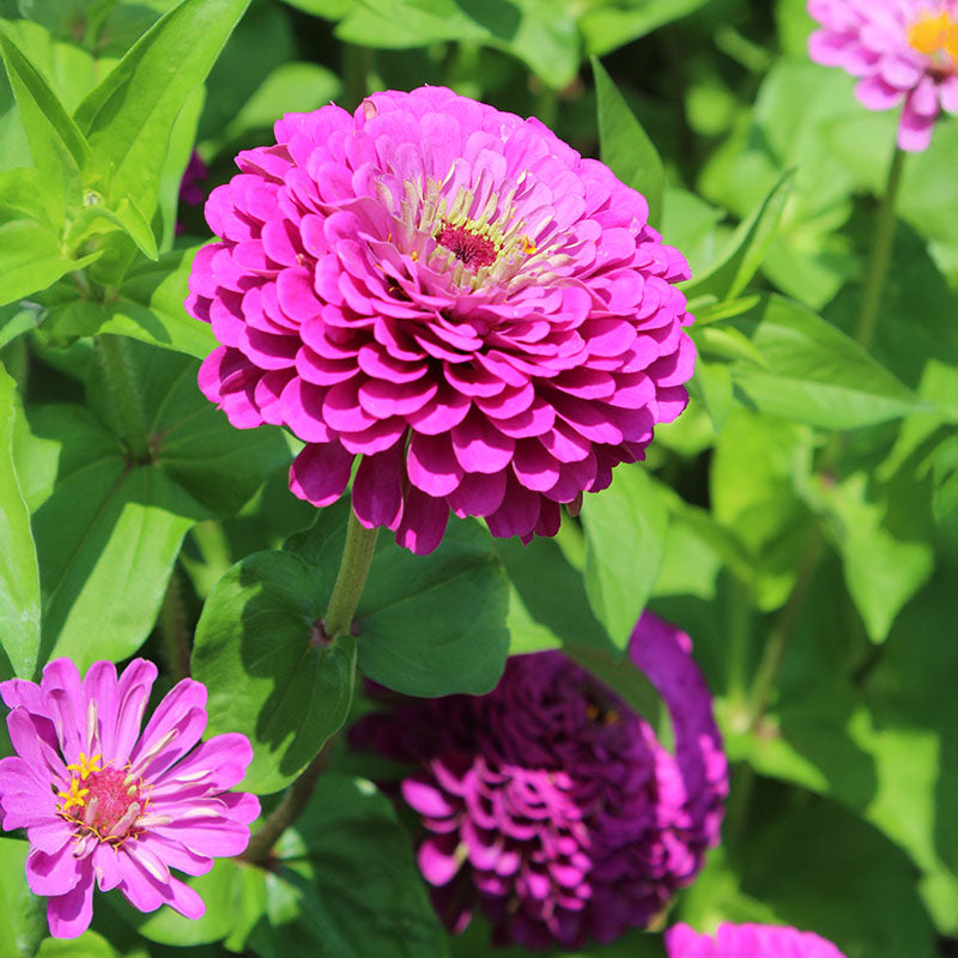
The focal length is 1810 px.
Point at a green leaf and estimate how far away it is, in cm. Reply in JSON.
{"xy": [102, 540], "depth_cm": 37.7}
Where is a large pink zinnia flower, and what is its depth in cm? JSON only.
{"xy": [442, 314], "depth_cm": 31.2}
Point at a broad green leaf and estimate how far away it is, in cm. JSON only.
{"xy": [273, 665], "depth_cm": 35.6}
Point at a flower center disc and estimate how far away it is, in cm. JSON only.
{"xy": [468, 246], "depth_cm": 33.6}
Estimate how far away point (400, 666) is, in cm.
37.1
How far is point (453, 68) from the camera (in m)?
0.59
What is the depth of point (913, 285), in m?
0.53
